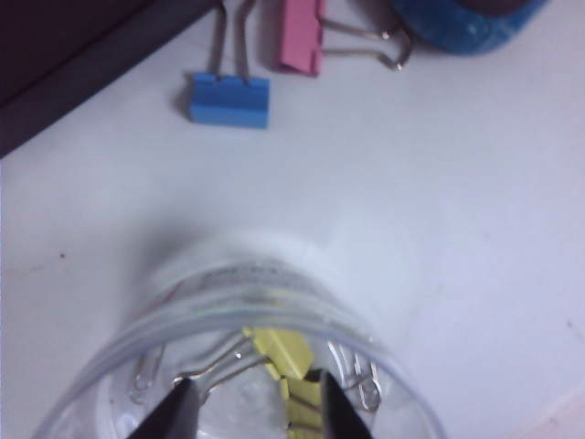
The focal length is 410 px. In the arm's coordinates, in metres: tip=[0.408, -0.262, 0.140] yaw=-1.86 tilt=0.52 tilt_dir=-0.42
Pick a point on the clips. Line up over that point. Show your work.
Clips: at (285, 352)
Spot straight below the gripper: (262, 329)
Gap right in the picture ≈ 0.008 m
Gap up in the picture ≈ -0.007 m
Picture right, in the arm's axes = (cos(yaw), sin(yaw)) = (cos(-1.86), sin(-1.86)) = (-0.285, -0.958)
Picture up, in the arm's axes = (-sin(yaw), cos(yaw)) = (0.958, -0.285)
Move = gap right × picture right + gap up × picture up = 0.008 × (-0.285, -0.958) + (-0.007) × (0.958, -0.285) = (-0.009, -0.006) m
Target = tip + move = (0.408, -0.262) + (-0.009, -0.006) = (0.399, -0.268) m
Distance to move = √((-0.009)² + (-0.006)²) = 0.011 m
Lined up before moving (within 0.02 m)? 0.011 < 0.02, so yes
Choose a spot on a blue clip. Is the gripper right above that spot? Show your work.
Blue clip: at (230, 100)
Spot straight below the gripper: (262, 329)
Gap right in the picture ≈ -0.012 m
Gap up in the picture ≈ 0.079 m
Picture right, in the arm's axes = (cos(yaw), sin(yaw)) = (cos(-1.86), sin(-1.86)) = (-0.285, -0.958)
Picture up, in the arm's axes = (-sin(yaw), cos(yaw)) = (0.958, -0.285)
Move = gap right × picture right + gap up × picture up = -0.012 × (-0.285, -0.958) + 0.079 × (0.958, -0.285) = (0.079, -0.011) m
Target = tip + move = (0.408, -0.262) + (0.079, -0.011) = (0.487, -0.273) m
Distance to move = √(0.079² + (-0.011)²) = 0.080 m
Lined up (within 0.02 m)? 0.080 ≥ 0.02, so no
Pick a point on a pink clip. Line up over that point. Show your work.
Pink clip: at (303, 37)
Spot straight below the gripper: (262, 329)
Gap right in the picture ≈ 0.012 m
Gap up in the picture ≈ 0.102 m
Picture right, in the arm's axes = (cos(yaw), sin(yaw)) = (cos(-1.86), sin(-1.86)) = (-0.285, -0.958)
Picture up, in the arm's axes = (-sin(yaw), cos(yaw)) = (0.958, -0.285)
Move = gap right × picture right + gap up × picture up = 0.012 × (-0.285, -0.958) + 0.102 × (0.958, -0.285) = (0.094, -0.041) m
Target = tip + move = (0.408, -0.262) + (0.094, -0.041) = (0.502, -0.303) m
Distance to move = √(0.094² + (-0.041)²) = 0.103 m
Lined up before moving (within 0.02 m)? 0.103 ≥ 0.02, so no
